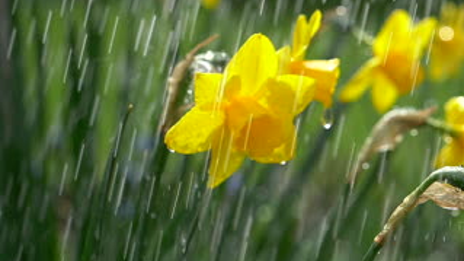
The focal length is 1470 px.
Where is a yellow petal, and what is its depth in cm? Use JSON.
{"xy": [253, 63], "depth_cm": 68.8}
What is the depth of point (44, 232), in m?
0.722
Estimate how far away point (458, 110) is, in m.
0.880
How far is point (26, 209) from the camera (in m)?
0.719
